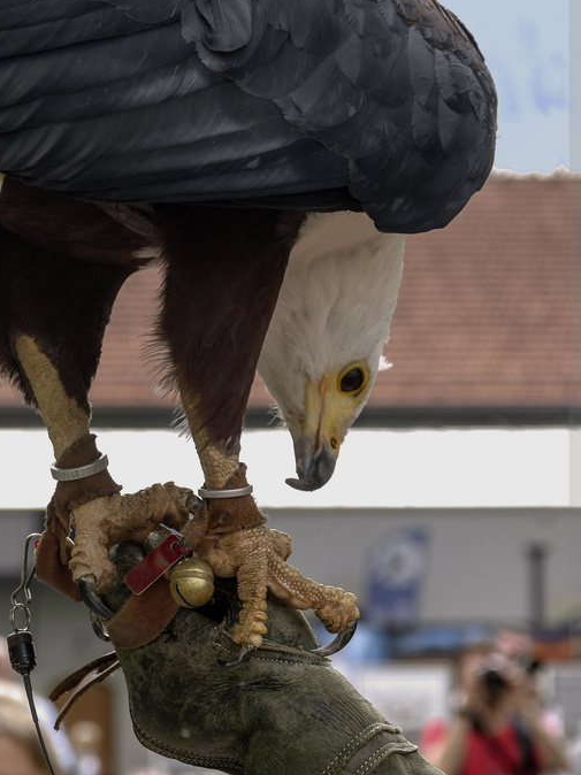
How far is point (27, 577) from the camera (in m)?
3.63
